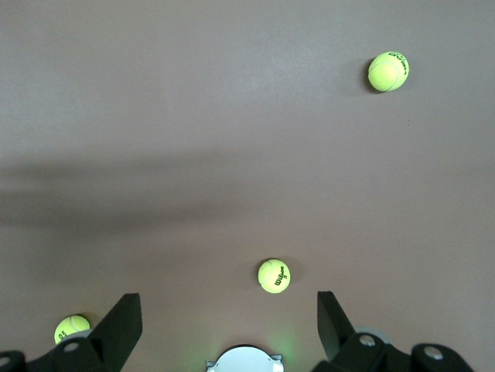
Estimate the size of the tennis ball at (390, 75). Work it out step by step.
Actual size ≈ 6.4 cm
Edge pixels: (380, 54), (396, 87)
Size in pixels = √((396 - 380)² + (87 - 54)²) = 37 px
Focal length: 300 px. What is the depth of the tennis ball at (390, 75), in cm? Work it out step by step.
Distance from the camera = focal length × actual size / size in pixels = 300 × 6.4 / 37 = 51.9 cm
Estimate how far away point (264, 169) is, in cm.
60.4
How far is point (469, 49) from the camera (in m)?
0.554
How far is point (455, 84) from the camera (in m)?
0.570
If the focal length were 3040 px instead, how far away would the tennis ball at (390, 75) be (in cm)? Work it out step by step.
Distance from the camera = focal length × actual size / size in pixels = 3040 × 6.4 / 37 = 525.8 cm
